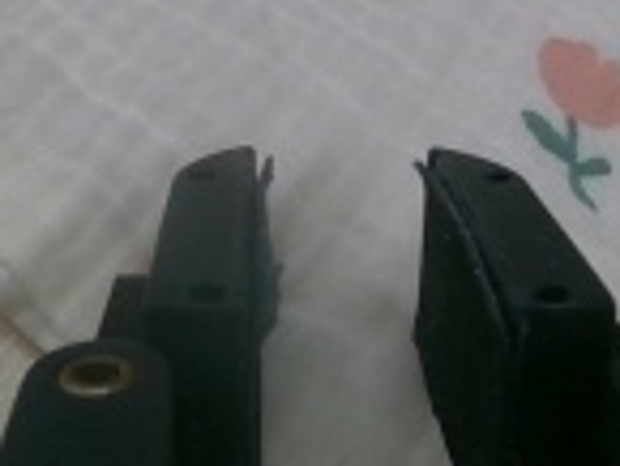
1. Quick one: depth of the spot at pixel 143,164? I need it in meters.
About 0.121 m.
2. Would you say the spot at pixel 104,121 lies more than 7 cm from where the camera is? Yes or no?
yes
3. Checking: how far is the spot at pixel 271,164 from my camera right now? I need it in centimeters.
10.9 cm or so.
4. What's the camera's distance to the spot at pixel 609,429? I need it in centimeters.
Close to 6.8 cm.
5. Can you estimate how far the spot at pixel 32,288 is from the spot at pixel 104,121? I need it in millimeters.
Looks like 26 mm.
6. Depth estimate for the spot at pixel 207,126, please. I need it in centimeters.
Around 12.2 cm.
